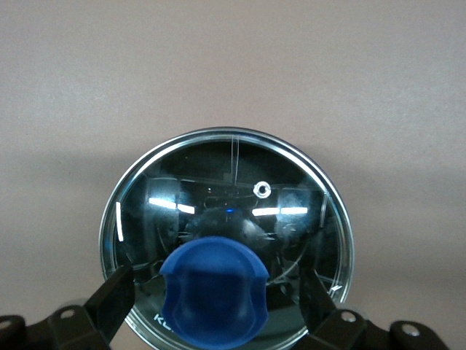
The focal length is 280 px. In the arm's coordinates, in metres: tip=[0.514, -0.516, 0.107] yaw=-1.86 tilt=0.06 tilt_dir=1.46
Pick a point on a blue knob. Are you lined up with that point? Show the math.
Blue knob: at (214, 289)
Spot straight below the gripper: (217, 284)
Error right in the picture ≈ 0.000 m
Error up in the picture ≈ 0.005 m
Picture right, in the arm's axes = (cos(yaw), sin(yaw)) = (cos(-1.86), sin(-1.86)) = (-0.285, -0.958)
Picture up, in the arm's axes = (-sin(yaw), cos(yaw)) = (0.958, -0.285)
Move = error right · picture right + error up · picture up = 0.000 · (-0.285, -0.958) + 0.005 · (0.958, -0.285) = (0.005, -0.001) m
Target = tip + move = (0.514, -0.516) + (0.005, -0.001) = (0.519, -0.517) m
Length of the move = √(0.005² + (-0.001)²) = 0.005 m
Lined up (within 0.02 m)? 0.005 < 0.02, so yes
